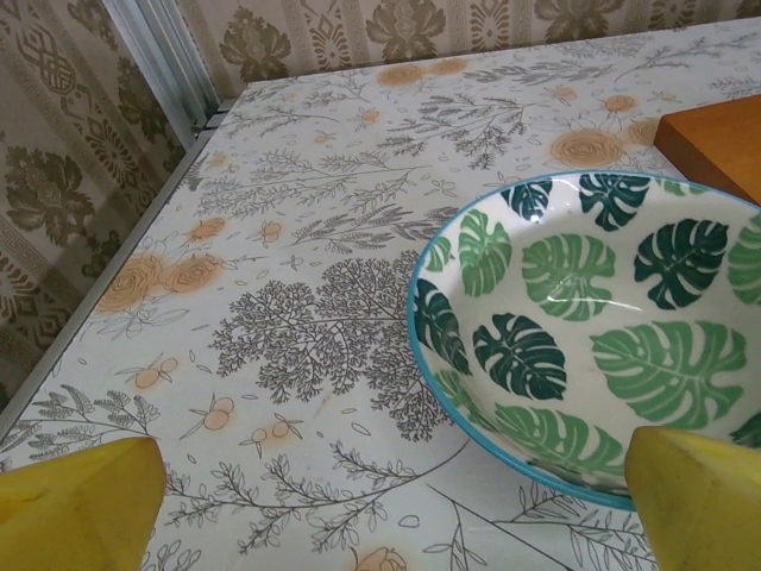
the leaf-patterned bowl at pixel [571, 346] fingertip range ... 11.0 centimetres
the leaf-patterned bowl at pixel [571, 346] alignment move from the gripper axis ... 7.0 centimetres to the right and 2.7 centimetres down
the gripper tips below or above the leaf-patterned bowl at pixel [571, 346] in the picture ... below
